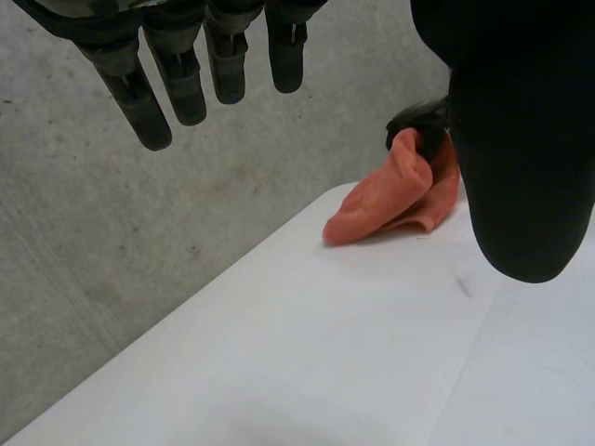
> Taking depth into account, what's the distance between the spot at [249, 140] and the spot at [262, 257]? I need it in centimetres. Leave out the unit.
27.9
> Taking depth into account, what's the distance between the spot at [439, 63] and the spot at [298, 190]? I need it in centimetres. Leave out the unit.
100.9
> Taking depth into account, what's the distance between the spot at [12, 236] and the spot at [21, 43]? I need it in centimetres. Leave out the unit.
29.7
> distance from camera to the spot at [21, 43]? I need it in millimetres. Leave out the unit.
555
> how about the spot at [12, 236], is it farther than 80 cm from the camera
No.
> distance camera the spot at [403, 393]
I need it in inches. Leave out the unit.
11.6
